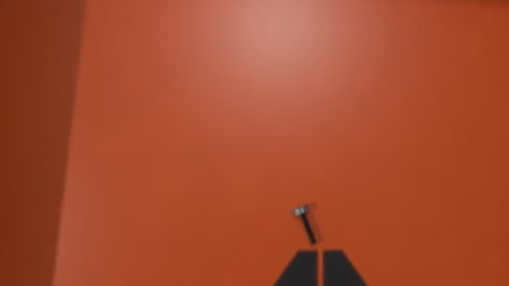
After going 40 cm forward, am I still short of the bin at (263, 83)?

no

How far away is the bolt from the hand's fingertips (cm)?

My estimate: 15.9 cm.

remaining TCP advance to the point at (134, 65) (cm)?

About 16.4 cm.

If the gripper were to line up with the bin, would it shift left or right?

Left, that's it.

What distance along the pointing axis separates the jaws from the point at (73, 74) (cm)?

About 15.9 cm, forward only.

